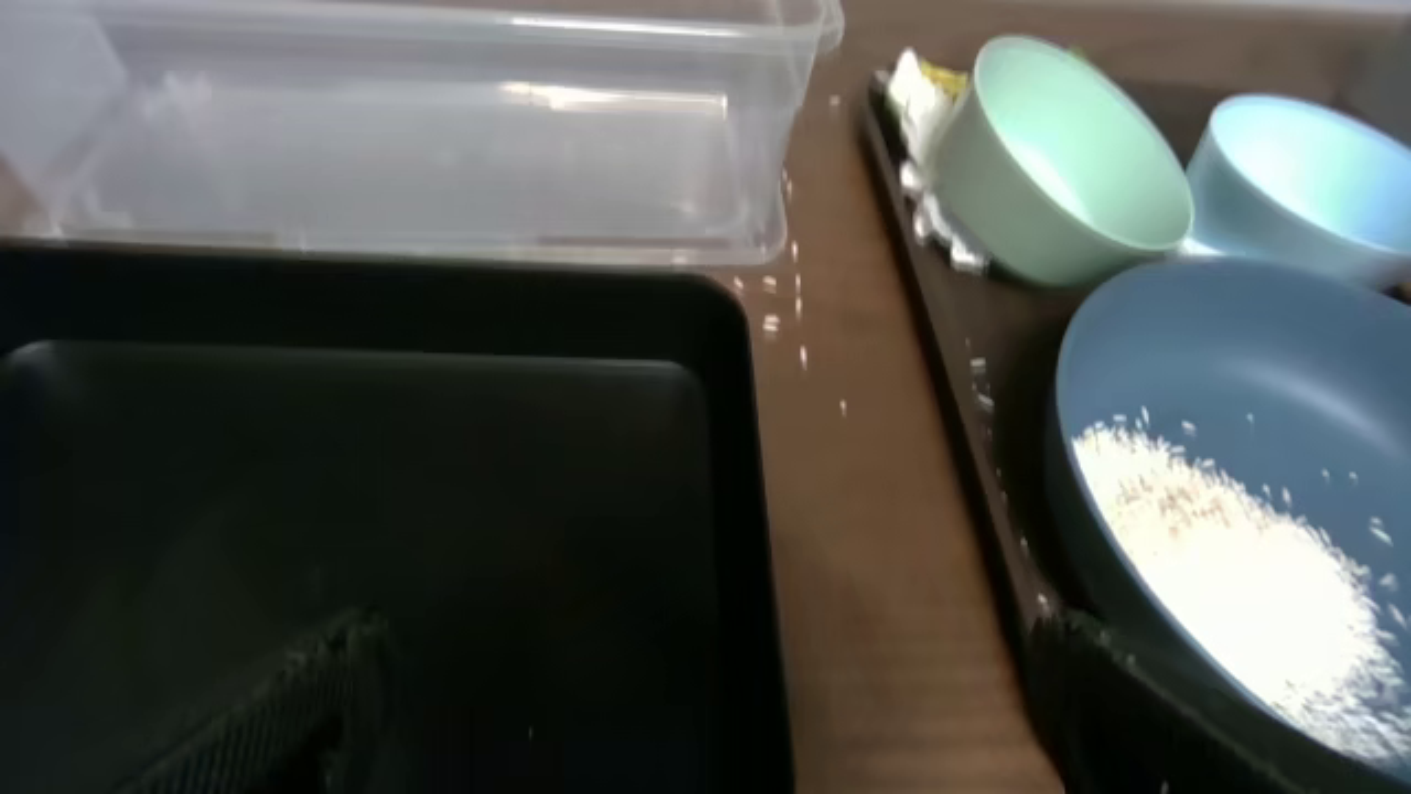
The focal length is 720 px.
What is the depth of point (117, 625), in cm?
19.6
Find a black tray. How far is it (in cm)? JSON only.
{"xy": [437, 444], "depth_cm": 24.2}
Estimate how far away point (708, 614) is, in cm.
21.8
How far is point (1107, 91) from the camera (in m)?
0.334
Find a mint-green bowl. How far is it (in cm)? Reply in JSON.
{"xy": [1105, 206], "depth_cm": 34.6}
